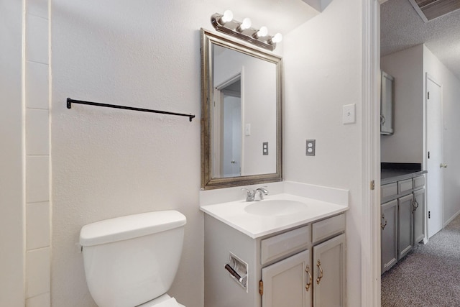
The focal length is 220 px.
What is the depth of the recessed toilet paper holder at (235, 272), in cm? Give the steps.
Edges: (229, 252), (247, 292)
Physical size ≈ 21.8 cm
Size in pixels = √((247 - 229)² + (292 - 252)²) = 44 px
Depth = focal length × physical size / size in pixels = 220 × 21.8 / 44 = 109.0 cm
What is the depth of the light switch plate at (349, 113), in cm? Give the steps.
Edges: (349, 104), (348, 124)
Physical size ≈ 12.3 cm
Size in pixels = √((349 - 348)² + (124 - 104)²) = 20 px
Depth = focal length × physical size / size in pixels = 220 × 12.3 / 20 = 135.3 cm
